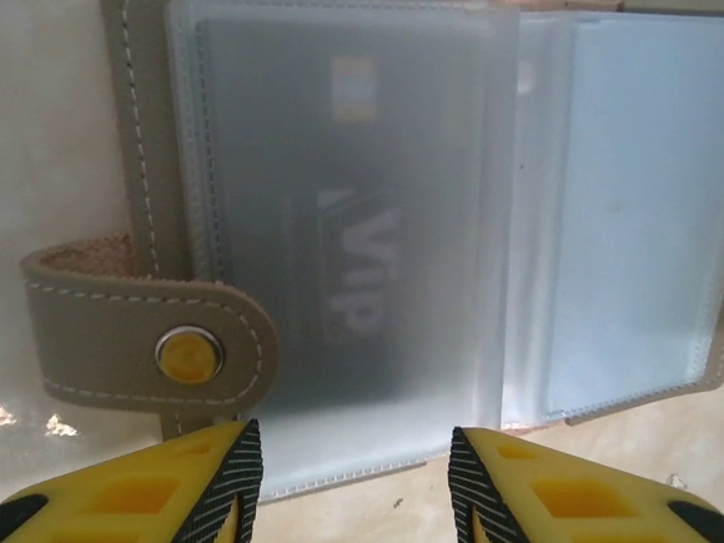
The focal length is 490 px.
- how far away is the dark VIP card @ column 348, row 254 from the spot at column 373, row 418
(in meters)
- About 0.039 meters apart.
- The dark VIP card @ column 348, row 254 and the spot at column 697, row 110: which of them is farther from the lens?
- The spot at column 697, row 110 is further.
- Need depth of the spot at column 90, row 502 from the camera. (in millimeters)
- It's 63 millimeters away.
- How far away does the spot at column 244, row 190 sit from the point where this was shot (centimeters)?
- I'd estimate 8.7 centimeters.
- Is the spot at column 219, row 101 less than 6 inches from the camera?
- yes
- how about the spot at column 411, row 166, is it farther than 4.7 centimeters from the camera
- yes
